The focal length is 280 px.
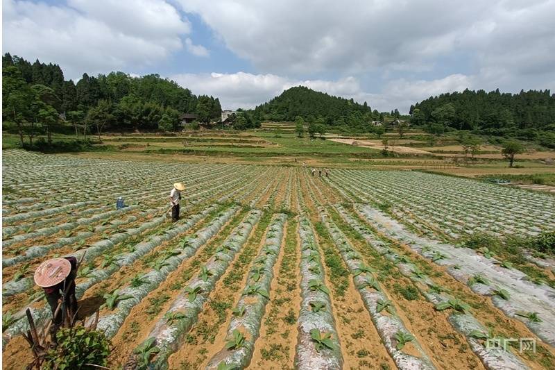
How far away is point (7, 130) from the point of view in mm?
56875

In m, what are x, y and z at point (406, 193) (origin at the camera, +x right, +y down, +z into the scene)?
(12.03, 0.77, 26.05)

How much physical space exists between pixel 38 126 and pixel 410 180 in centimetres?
7298

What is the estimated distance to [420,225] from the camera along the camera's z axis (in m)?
15.1

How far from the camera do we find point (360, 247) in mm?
11867

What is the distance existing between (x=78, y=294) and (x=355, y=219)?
13.6 metres

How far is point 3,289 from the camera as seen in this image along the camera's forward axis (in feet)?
22.2

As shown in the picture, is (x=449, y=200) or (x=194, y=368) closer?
(x=194, y=368)

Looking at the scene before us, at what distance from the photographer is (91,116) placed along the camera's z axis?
77.5m

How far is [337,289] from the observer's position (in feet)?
26.7

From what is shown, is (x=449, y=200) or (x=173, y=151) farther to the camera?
(x=173, y=151)

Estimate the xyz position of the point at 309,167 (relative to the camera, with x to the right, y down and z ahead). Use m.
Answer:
(6.01, -3.30, 53.31)

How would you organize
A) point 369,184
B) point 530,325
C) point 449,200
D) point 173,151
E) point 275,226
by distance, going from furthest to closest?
point 173,151
point 369,184
point 449,200
point 275,226
point 530,325

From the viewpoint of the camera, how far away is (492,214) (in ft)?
57.7

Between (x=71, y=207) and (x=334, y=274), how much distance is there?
13.0 metres

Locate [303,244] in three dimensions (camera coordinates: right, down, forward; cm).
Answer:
(109, 249, 1170)

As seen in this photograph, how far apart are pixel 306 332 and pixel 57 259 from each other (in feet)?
16.4

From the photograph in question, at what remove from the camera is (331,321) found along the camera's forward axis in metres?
6.45

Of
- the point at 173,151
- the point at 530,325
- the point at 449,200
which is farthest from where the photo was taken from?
the point at 173,151

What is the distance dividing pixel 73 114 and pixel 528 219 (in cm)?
9342

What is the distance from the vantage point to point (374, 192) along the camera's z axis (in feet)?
87.6

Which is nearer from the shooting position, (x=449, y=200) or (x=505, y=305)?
(x=505, y=305)

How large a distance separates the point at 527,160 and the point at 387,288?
89.3m
